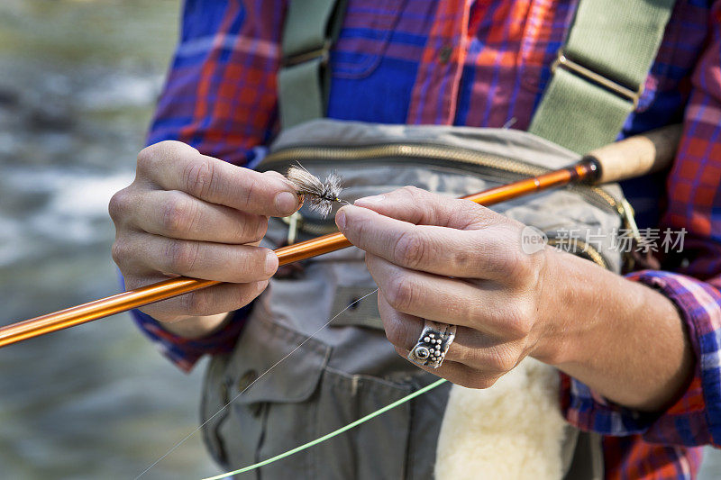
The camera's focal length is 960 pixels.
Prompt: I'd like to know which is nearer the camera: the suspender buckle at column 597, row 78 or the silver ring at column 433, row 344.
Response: the silver ring

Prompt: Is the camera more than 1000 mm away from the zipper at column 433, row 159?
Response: no

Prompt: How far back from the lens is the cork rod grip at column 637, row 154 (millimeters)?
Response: 495 mm

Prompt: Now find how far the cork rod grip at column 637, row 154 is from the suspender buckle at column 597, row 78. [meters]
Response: 0.04 m

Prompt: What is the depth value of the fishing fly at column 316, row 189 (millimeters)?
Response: 412 mm

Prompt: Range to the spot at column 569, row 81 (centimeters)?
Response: 49 cm

